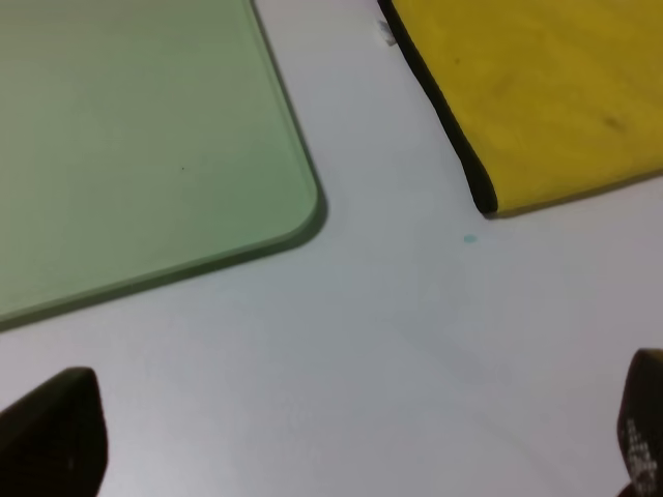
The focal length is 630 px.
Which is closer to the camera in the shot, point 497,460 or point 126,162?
point 497,460

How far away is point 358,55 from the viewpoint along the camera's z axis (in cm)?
50.9

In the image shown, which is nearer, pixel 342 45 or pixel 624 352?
pixel 624 352

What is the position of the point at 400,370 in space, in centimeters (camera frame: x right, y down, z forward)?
(4.1, 7.4, 37.0)

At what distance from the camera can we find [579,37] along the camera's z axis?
497mm

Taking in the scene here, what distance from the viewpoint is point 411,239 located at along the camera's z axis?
1.365 feet

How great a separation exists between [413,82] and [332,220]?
0.14 metres

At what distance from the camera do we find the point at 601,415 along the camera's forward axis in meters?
0.35

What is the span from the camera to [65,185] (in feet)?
1.51

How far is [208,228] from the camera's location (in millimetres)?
431

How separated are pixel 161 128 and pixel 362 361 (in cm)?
24.2

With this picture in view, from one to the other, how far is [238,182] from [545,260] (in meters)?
0.21

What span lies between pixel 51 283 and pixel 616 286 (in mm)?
360

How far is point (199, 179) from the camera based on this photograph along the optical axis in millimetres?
454

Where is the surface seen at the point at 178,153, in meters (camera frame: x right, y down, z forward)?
(-0.113, -0.068, 0.469)

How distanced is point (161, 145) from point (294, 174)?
0.351 ft

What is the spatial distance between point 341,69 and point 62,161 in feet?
0.73

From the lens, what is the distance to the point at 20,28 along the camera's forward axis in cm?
55.8

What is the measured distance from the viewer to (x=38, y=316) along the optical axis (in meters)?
0.41

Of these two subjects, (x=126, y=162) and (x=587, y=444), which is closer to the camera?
(x=587, y=444)

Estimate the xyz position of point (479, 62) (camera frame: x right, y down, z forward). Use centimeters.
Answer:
(11.5, -14.1, 49.1)
